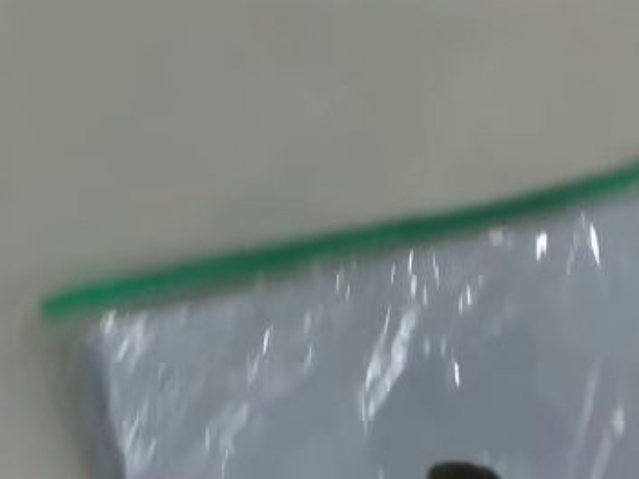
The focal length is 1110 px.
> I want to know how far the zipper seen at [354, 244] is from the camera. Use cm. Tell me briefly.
The z-distance from the camera to the zipper seen at [354, 244] is 46.0 cm.
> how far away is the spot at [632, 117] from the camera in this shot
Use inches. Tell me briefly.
The depth of the spot at [632, 117] is 19.7 in.
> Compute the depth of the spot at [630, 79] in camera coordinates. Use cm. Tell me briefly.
The distance from the camera to the spot at [630, 79] is 50.6 cm.
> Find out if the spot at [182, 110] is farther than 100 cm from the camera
no
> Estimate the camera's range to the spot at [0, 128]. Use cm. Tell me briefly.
The spot at [0, 128] lies at roughly 45.0 cm from the camera.
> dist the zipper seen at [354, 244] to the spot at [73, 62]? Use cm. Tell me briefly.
The distance separating the zipper seen at [354, 244] and the spot at [73, 62] is roughly 14.0 cm.
